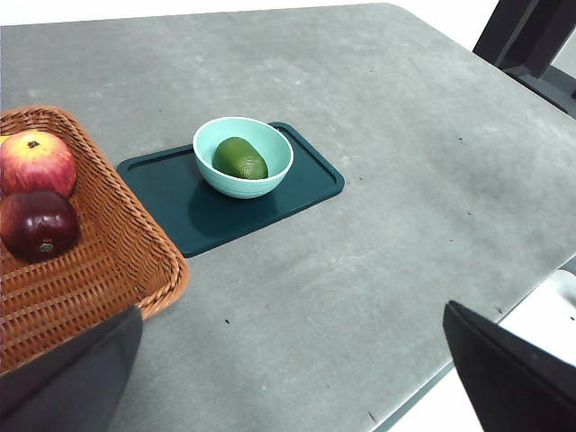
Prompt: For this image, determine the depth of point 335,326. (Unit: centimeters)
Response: Roughly 42.3 centimeters.

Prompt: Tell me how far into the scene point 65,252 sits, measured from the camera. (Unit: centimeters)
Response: Roughly 39.9 centimeters.

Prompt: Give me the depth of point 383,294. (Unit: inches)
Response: Roughly 18.3 inches.

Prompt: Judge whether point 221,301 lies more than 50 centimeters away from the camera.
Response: No.

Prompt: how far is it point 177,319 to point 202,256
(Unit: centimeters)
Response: Roughly 7.9 centimeters.

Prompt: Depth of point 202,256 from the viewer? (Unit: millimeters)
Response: Roughly 446 millimeters.

